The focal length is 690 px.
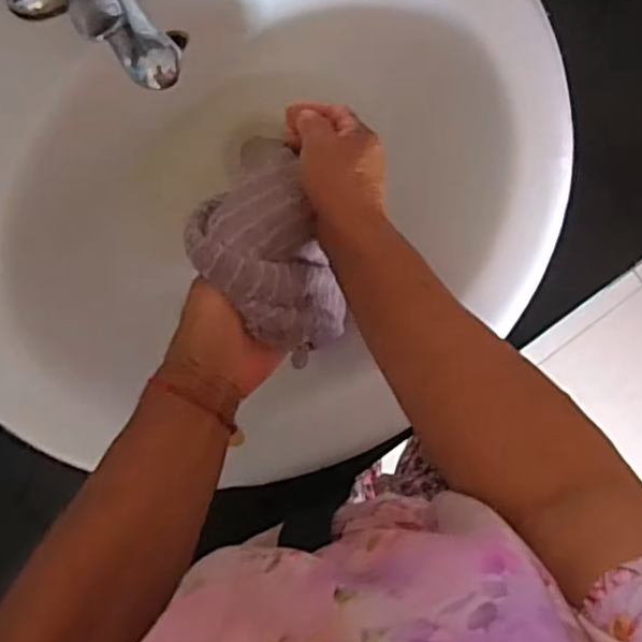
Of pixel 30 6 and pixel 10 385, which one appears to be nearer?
pixel 30 6

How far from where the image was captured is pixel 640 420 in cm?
138.1

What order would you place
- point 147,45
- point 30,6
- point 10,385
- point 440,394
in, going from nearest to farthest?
point 440,394
point 147,45
point 30,6
point 10,385

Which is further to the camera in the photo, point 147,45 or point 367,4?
point 367,4

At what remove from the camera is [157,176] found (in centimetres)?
55.5

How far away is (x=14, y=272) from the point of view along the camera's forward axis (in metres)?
0.553

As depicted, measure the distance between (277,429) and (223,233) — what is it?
21.8cm

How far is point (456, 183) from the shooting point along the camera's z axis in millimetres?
542

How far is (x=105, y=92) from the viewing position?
0.522 metres

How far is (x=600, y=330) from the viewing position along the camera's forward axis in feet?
4.416

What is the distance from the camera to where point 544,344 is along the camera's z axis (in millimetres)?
1378

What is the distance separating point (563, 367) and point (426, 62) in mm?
1010

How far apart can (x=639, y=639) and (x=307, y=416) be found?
1.163 feet

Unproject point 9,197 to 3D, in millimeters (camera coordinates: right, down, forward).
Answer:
(-220, -95, 540)

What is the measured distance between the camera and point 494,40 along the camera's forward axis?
479mm

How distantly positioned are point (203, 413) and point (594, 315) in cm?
109.0

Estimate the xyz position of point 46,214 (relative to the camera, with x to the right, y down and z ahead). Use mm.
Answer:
(-195, -83, 544)

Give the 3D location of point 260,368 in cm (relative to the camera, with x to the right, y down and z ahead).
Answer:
(-3.5, 2.7, 47.2)

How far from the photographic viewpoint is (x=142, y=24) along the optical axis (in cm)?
45.3

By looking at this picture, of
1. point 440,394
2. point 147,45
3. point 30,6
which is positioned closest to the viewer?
point 440,394

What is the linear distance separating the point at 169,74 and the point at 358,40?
15.9 cm

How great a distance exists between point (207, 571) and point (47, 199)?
1.016ft
